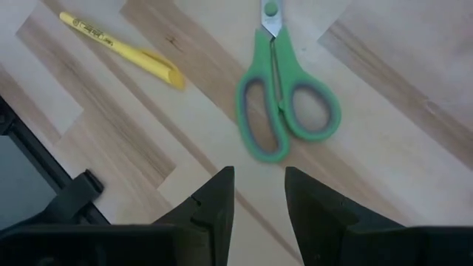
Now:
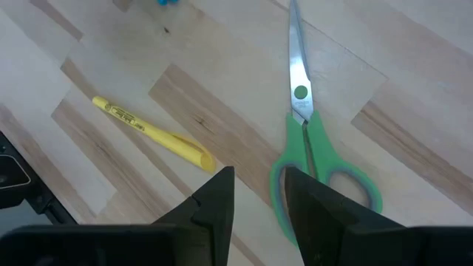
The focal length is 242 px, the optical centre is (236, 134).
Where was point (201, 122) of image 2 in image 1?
[171, 40]
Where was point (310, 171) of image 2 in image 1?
[275, 86]
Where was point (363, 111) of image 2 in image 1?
[330, 30]
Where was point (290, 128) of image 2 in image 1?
[258, 43]
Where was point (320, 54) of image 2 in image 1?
out of view
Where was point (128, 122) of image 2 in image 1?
[97, 37]
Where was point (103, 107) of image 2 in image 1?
[70, 22]
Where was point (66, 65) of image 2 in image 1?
out of view
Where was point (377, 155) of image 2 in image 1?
[340, 72]
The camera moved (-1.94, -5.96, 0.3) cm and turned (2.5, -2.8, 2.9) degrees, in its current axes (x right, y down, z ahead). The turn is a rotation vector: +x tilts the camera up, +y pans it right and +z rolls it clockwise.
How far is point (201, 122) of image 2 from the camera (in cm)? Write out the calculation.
In image 1: (171, 40)
Lens distortion: small
Corrected for the turn = (171, 40) rotated by (-2.5, 2.8, -2.9) degrees = (180, 56)
Shift in y = 56 − 122 = -66 px
Pixels from centre = 56 − 134 = -78 px
Depth = (focal length × move down − pixels from centre × move ahead) ÷ shift = (242 × (-5.96) − (-78) × 0.3) ÷ (-66) = (-1442.32 − (-23.4)) ÷ (-66) = -1418.92 ÷ (-66) = 21.5 cm
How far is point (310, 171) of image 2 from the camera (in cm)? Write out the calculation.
In image 1: (275, 86)
Lens distortion: small
Corrected for the turn = (275, 86) rotated by (-2.5, 2.8, -2.9) degrees = (285, 94)
Shift in y = 94 − 171 = -77 px
Pixels from centre = 94 − 134 = -40 px
Depth = (focal length × move down − pixels from centre × move ahead) ÷ shift = (242 × (-5.96) − (-40) × 0.3) ÷ (-77) = (-1442.32 − (-12)) ÷ (-77) = -1430.32 ÷ (-77) = 18.6 cm
